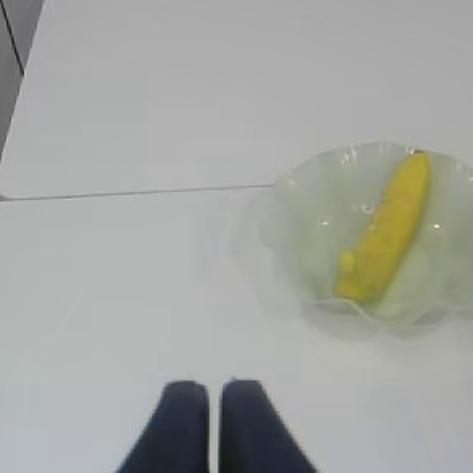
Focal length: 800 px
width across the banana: 41 mm
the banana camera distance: 701 mm
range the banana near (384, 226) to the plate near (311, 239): 70 mm
